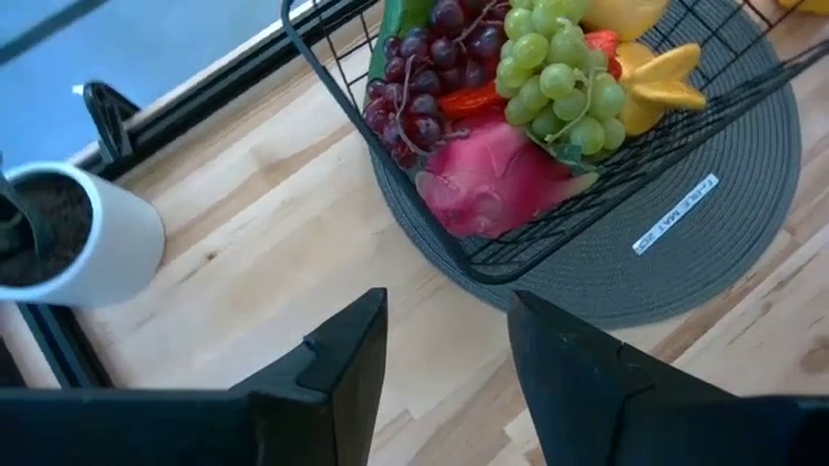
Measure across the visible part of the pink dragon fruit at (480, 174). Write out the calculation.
True size ≈ 7.7 cm
Edge pixels: (445, 143), (530, 219)
Apparent size = √((530 − 445)² + (219 − 143)²) = 114 px
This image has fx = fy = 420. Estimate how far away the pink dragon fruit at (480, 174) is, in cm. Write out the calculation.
Distance = focal length × true size ÷ apparent size = 420 × 7.7 ÷ 114 = 28.4 cm
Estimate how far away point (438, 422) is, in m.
0.318
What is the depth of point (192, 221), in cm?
36.1
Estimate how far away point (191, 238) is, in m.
0.357
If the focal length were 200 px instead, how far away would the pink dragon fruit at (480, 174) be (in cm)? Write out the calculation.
Distance = focal length × true size ÷ apparent size = 200 × 7.7 ÷ 114 = 13.5 cm
